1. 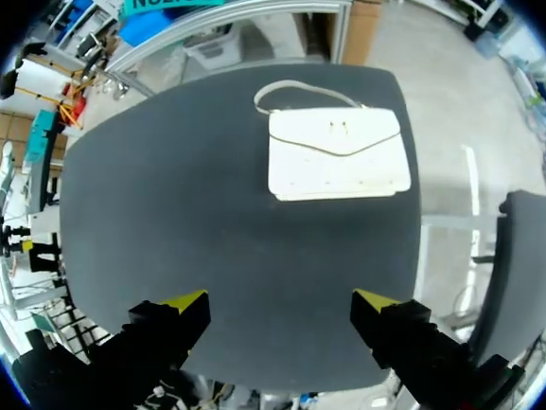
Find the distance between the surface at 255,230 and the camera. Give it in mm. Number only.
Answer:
324
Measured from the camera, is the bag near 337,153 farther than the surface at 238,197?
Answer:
Nope
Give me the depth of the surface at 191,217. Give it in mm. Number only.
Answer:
347
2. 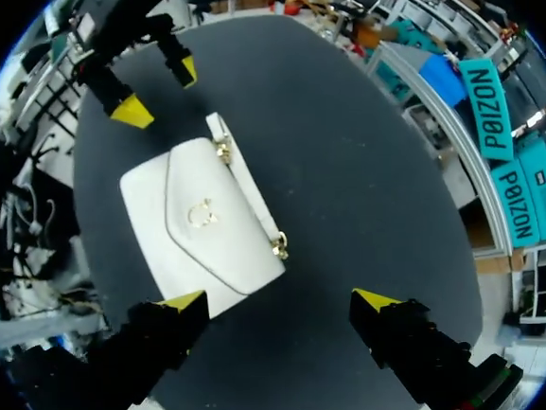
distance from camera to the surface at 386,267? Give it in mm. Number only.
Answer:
256
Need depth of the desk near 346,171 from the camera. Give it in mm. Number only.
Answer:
293
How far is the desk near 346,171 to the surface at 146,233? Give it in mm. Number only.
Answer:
286
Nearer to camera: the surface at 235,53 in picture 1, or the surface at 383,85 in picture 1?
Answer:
surface at 383,85 in picture 1
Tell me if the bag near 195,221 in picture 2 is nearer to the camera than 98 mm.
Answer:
Nope
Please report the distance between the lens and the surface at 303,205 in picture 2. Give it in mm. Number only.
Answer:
271
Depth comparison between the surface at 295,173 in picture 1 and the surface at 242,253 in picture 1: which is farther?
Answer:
surface at 242,253 in picture 1
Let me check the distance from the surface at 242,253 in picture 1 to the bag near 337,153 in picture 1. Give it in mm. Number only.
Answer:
215
